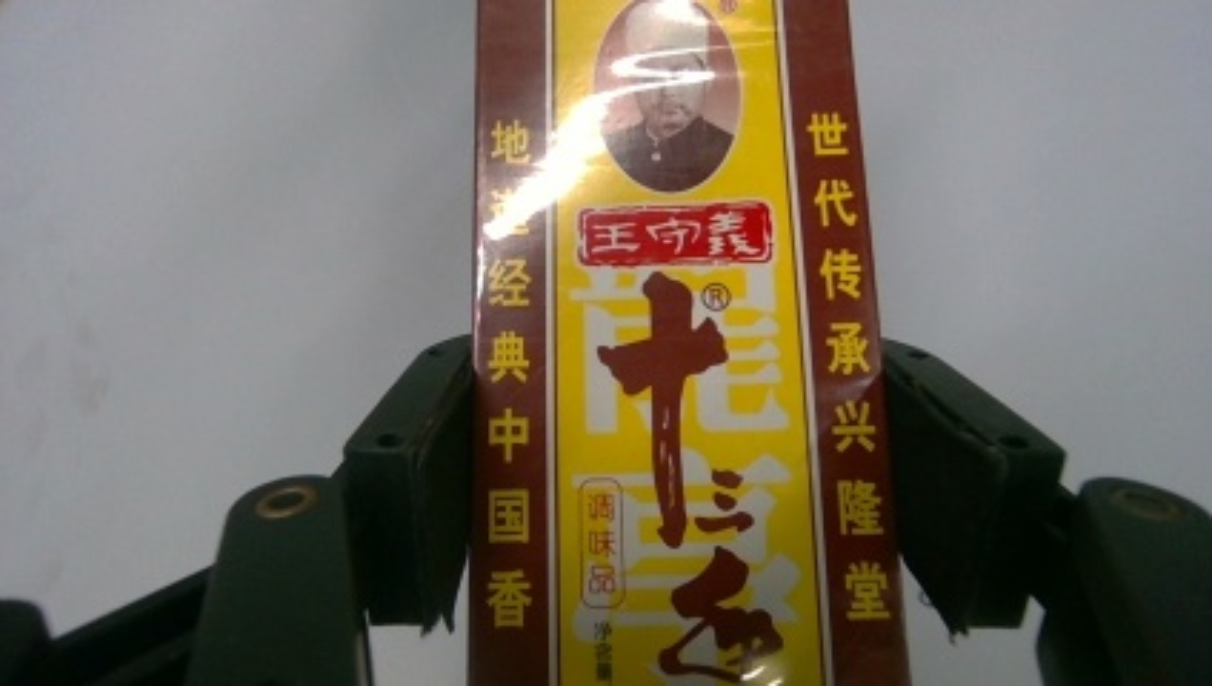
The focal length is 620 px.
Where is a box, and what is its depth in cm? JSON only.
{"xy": [684, 547], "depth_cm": 7.4}
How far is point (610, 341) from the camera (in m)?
0.079
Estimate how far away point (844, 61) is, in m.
0.084
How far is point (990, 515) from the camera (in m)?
0.062
